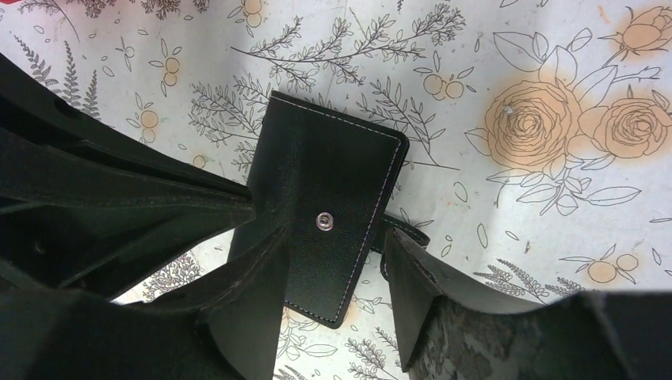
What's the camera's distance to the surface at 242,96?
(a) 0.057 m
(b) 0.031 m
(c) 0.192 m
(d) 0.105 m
c
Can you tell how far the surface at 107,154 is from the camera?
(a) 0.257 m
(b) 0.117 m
b
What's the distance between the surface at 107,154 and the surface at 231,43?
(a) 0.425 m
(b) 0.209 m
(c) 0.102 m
c
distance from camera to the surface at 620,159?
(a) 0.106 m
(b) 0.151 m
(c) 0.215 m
b
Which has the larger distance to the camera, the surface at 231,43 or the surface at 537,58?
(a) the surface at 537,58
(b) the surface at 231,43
b
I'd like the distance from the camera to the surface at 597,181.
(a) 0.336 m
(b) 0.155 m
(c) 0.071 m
b
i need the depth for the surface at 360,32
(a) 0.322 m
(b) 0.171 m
b
